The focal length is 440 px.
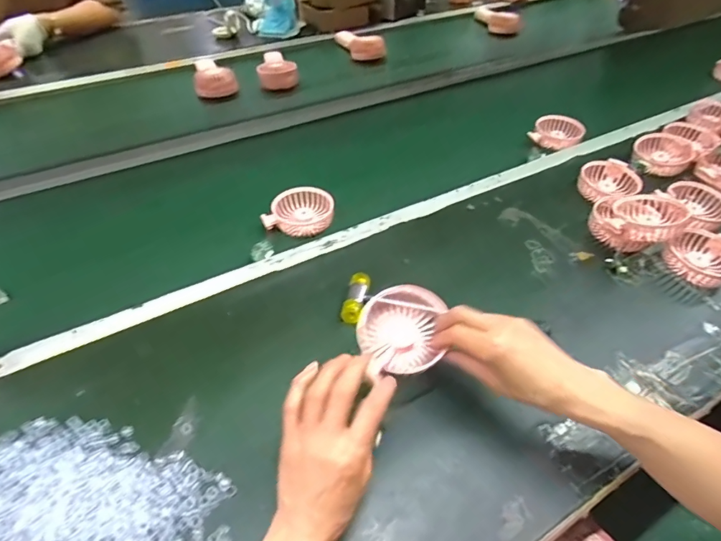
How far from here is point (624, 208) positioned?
2.049ft

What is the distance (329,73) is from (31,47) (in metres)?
0.728

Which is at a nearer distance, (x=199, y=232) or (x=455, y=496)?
(x=455, y=496)

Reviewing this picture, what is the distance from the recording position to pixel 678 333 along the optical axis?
20.96 inches

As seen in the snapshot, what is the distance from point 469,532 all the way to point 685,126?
32.23 inches

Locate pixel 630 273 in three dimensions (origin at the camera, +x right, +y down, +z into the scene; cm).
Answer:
(36.3, 0.3, 57.1)

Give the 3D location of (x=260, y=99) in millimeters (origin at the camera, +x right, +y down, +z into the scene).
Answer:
(-229, -398, 1037)

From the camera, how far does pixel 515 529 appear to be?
1.248 ft

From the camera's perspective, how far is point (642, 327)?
0.545 m

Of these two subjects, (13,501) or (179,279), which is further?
(179,279)

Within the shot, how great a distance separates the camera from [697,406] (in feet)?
1.476

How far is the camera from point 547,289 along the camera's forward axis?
572mm

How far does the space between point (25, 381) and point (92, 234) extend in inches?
13.70

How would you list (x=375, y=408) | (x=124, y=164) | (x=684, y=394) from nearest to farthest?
(x=375, y=408) < (x=684, y=394) < (x=124, y=164)

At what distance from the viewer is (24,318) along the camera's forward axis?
0.701 m

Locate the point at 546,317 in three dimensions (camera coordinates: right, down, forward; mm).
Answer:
(250, 63, 577)

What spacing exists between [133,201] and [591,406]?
758 millimetres

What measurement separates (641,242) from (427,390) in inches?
14.67

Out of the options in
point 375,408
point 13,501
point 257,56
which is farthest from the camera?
point 257,56

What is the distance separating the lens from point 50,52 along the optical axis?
1.179 metres

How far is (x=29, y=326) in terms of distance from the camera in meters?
0.701

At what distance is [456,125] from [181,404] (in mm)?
723

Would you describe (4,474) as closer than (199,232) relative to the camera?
Yes
